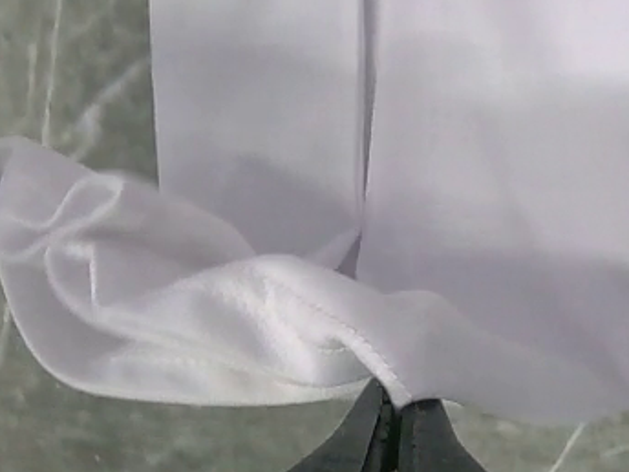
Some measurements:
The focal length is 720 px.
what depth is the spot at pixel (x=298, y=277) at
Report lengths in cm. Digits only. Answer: 15.7
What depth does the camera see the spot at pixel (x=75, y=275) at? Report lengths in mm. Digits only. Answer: 181
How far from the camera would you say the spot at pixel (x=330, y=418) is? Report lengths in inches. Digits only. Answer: 12.4
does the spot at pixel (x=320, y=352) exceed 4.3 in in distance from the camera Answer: Yes.
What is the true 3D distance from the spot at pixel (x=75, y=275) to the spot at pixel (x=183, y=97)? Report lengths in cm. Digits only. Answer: 15.6
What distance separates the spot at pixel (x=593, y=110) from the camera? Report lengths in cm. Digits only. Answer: 23.1
